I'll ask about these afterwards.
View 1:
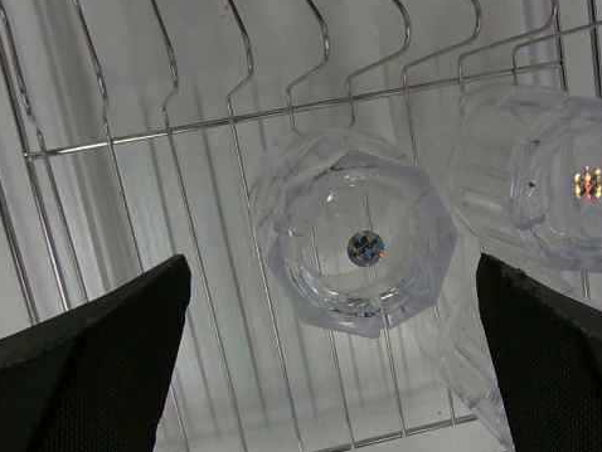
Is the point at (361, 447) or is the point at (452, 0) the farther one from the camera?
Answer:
Of the point at (361, 447) and the point at (452, 0), the one farther from the camera is the point at (361, 447).
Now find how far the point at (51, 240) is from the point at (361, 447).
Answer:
The direct distance between the point at (361, 447) and the point at (51, 240) works out to 0.219 m.
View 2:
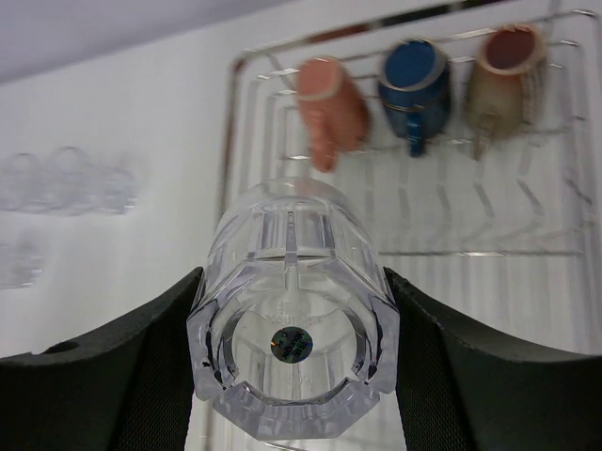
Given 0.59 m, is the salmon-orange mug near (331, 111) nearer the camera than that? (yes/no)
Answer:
Yes.
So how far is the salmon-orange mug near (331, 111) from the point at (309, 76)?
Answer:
The distance separating the salmon-orange mug near (331, 111) and the point at (309, 76) is roughly 0.036 m.
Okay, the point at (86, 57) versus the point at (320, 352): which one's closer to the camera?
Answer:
Looking at the point at (86, 57) and the point at (320, 352), what sits nearer the lens is the point at (320, 352).
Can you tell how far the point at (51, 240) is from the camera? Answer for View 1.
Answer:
The camera sees the point at (51, 240) at a depth of 0.277 m.
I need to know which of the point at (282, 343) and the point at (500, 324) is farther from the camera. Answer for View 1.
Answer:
Of the two, the point at (282, 343) and the point at (500, 324), the farther is the point at (282, 343).
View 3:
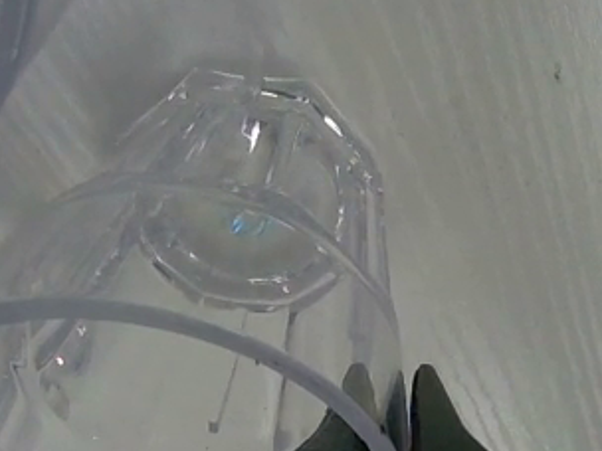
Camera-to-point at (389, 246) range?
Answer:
The depth of the point at (389, 246) is 0.197 m.
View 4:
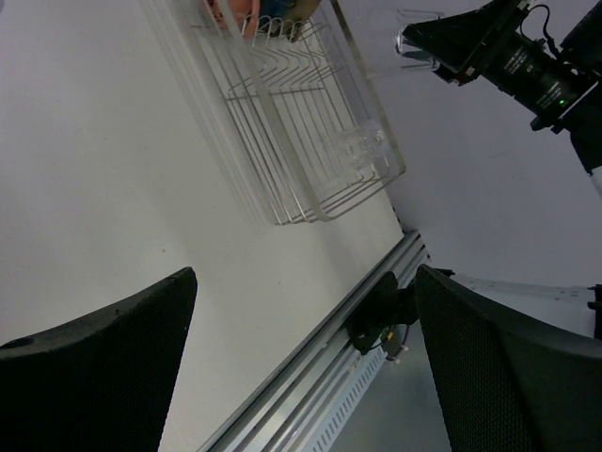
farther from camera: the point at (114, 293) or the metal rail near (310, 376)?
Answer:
Looking at the point at (114, 293) and the metal rail near (310, 376), the one further back is the metal rail near (310, 376).
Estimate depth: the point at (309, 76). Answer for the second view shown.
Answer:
The point at (309, 76) appears at a camera distance of 0.319 m.
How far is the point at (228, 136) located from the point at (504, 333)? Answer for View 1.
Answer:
The real-world distance between the point at (228, 136) and the point at (504, 333) is approximately 0.191 m.
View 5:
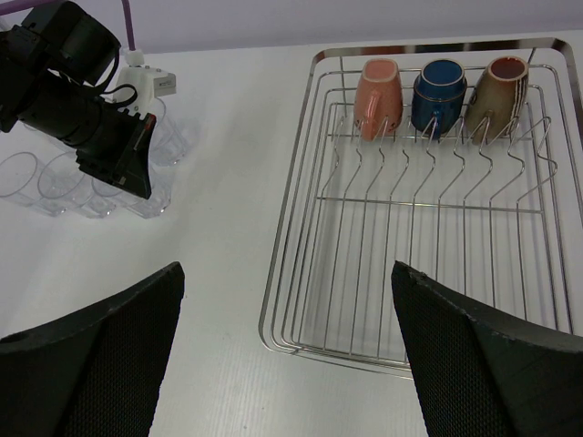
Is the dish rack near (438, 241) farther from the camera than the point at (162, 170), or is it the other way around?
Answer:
When the dish rack near (438, 241) and the point at (162, 170) are compared by camera distance, the farther is the point at (162, 170).
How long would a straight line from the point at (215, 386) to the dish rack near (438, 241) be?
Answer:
The direct distance between the point at (215, 386) and the dish rack near (438, 241) works out to 0.332 m.
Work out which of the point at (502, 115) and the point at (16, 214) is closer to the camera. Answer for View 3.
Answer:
Comparing the point at (502, 115) and the point at (16, 214), the smaller distance from the camera belongs to the point at (502, 115).
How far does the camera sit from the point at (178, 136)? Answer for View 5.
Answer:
The camera is separated from the point at (178, 136) by 0.587 m.
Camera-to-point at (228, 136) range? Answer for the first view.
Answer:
The camera is separated from the point at (228, 136) by 0.271 m.
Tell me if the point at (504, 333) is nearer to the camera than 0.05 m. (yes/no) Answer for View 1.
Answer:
No.
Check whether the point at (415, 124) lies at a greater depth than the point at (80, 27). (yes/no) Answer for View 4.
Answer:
Yes.
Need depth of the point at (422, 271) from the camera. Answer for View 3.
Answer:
The camera's distance to the point at (422, 271) comes out to 0.200 m.
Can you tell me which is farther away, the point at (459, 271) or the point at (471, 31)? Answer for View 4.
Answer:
Measured from the camera, the farther of the point at (459, 271) and the point at (471, 31) is the point at (459, 271).
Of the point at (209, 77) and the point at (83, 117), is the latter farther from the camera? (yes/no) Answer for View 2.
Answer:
Yes.
